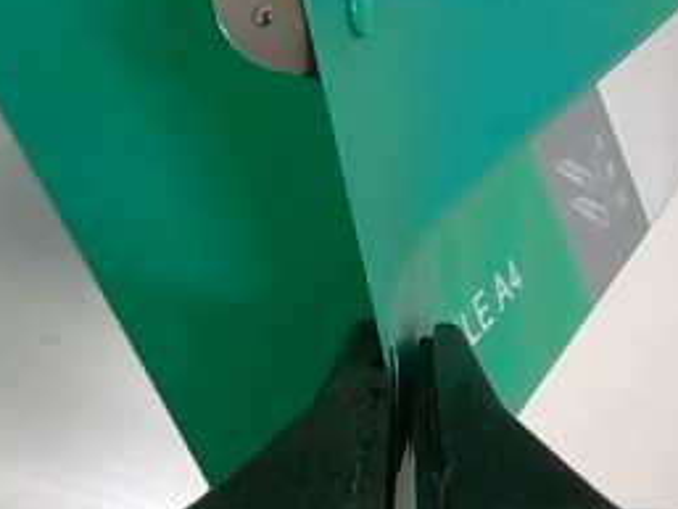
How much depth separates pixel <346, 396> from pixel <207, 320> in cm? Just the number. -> 3.6
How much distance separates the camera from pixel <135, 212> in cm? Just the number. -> 14.5
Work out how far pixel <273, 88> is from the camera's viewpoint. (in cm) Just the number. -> 13.4
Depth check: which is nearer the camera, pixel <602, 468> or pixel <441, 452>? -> pixel <441, 452>
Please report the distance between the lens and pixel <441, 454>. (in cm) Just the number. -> 9.6
